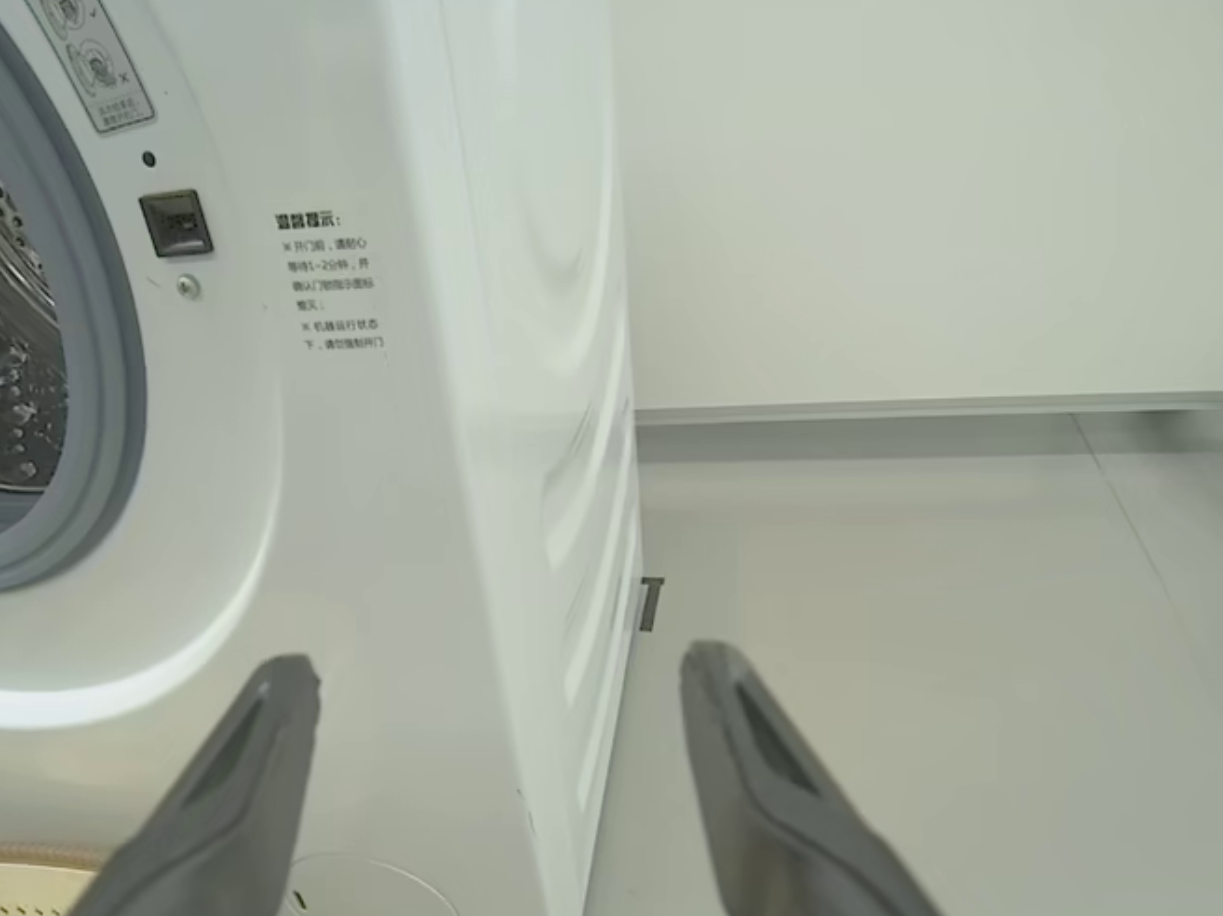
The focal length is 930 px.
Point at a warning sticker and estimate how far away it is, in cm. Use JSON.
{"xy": [86, 45], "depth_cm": 28.8}
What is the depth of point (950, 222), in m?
0.827
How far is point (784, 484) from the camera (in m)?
0.969
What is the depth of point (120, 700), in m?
0.468
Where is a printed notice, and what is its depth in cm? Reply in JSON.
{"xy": [326, 250], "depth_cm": 29.4}
